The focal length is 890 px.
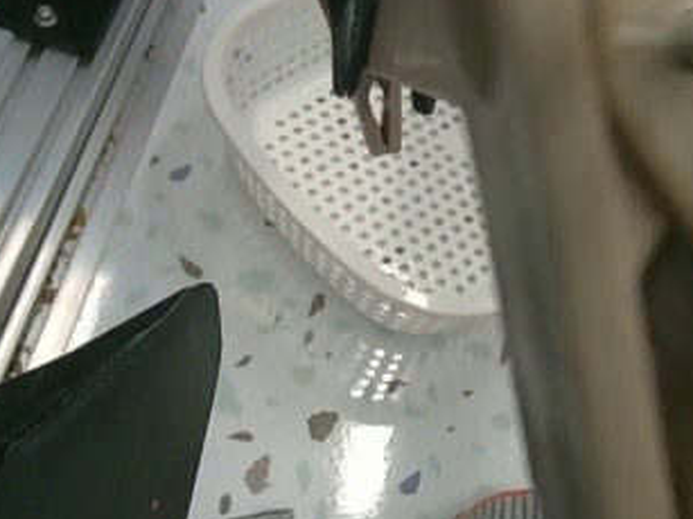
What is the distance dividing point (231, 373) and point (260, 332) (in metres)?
0.029

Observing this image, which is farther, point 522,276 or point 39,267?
point 39,267

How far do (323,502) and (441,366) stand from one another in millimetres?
106

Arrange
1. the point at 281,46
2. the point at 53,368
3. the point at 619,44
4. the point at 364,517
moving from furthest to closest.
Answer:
the point at 281,46, the point at 364,517, the point at 53,368, the point at 619,44

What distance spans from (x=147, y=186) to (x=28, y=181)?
0.217 feet

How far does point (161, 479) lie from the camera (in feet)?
0.412

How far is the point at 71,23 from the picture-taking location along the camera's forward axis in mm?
587

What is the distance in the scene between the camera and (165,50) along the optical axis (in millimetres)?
608

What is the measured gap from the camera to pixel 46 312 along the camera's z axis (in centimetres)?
50.5

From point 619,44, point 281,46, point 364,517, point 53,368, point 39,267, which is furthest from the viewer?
point 281,46

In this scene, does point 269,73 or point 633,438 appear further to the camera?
point 269,73

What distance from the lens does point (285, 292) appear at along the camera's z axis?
1.762ft

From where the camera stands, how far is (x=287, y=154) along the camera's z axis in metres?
0.578

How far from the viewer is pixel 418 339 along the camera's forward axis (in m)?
0.538

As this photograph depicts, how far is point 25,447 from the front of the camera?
8.9 centimetres

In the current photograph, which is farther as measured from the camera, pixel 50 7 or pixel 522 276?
pixel 50 7

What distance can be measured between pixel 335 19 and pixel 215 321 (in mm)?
95

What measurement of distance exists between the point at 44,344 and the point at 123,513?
407mm

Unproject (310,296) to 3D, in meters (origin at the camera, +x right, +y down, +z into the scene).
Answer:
(-0.020, 0.022, 0.539)

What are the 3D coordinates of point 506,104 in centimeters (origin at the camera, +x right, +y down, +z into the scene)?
(0.8, -0.8, 4.5)

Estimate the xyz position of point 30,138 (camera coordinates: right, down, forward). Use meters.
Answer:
(-0.186, -0.073, 0.550)

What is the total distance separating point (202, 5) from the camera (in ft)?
2.075

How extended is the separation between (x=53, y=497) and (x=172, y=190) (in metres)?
0.472
